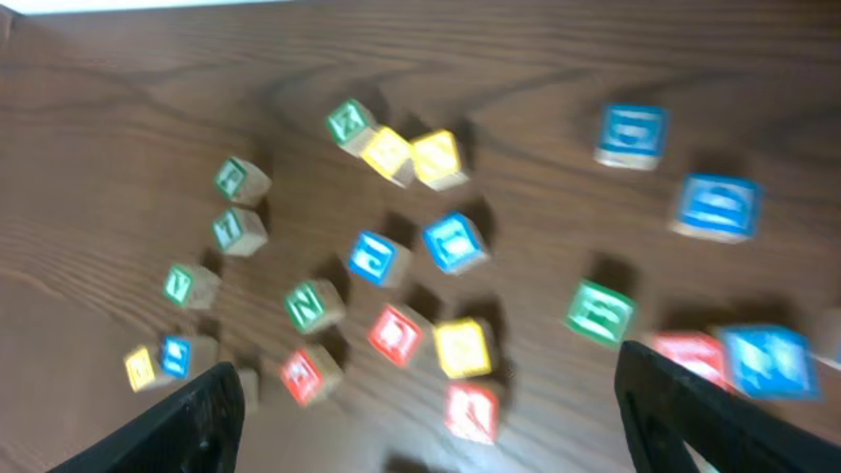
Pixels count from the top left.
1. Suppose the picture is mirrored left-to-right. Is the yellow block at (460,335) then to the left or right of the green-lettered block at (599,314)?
Right
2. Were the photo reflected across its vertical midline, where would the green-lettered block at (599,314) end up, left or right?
Left
